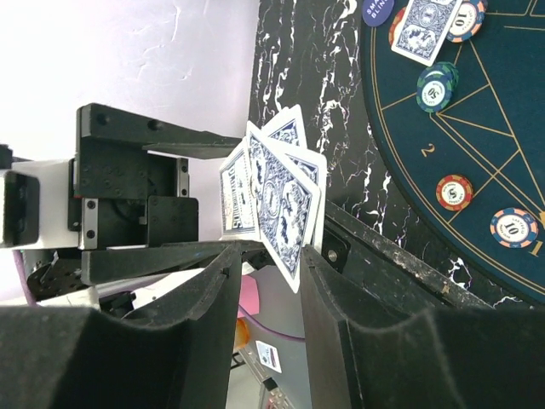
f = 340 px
- pixel 486,183 distance to camera: 0.351 meters.
- pixel 249,322 distance to camera: 0.901 meters.
- pixel 531,248 distance to camera: 0.328 meters.
- pixel 195,389 distance to camera: 0.067 meters.
- pixel 519,298 distance to camera: 0.347 meters.
- pixel 110,112 distance to camera: 0.218 meters.
- camera range to pixel 306,232: 0.157 meters.
- Distance (pixel 519,298, pixel 531,248): 0.058 meters.
